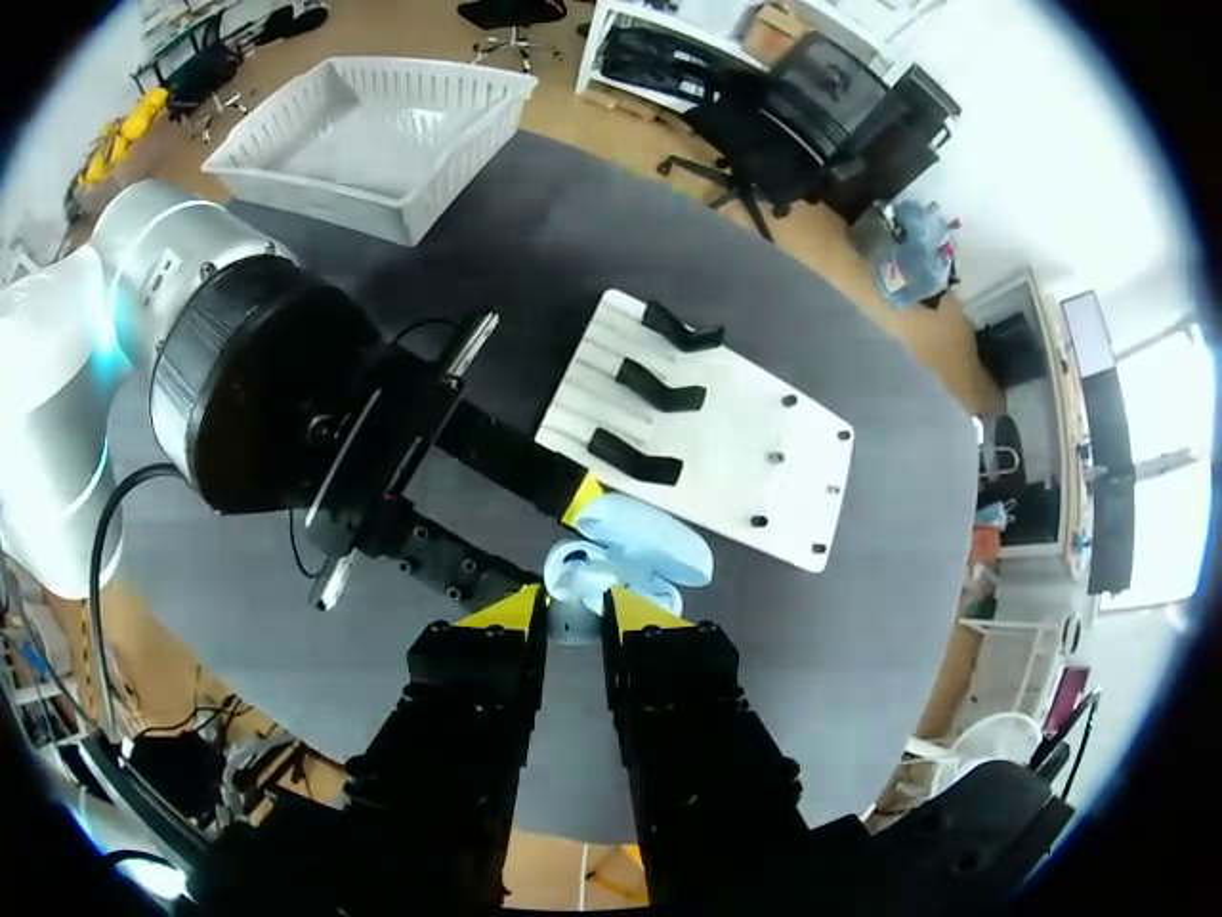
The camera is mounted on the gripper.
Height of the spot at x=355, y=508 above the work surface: 7 inches
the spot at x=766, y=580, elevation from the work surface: 0 inches
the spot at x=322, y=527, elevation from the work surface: 7 inches
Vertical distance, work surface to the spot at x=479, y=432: 7 inches
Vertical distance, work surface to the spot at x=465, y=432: 7 inches
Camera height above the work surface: 12 inches
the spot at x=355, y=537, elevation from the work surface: 7 inches
